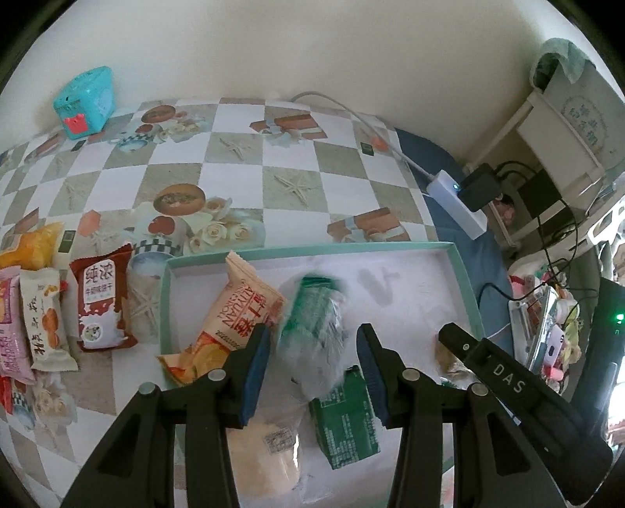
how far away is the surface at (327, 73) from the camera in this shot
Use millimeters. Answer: 272 millimeters, roughly.
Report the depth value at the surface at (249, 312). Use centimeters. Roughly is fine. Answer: That's 14 centimeters.
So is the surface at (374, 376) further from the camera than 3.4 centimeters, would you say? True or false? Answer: True.
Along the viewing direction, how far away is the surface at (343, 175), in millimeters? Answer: Close to 271 millimeters.
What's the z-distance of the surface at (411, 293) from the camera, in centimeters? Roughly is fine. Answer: 23 centimeters or so.
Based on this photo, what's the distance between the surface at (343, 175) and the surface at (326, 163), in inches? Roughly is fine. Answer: About 1 inch, straight-line.
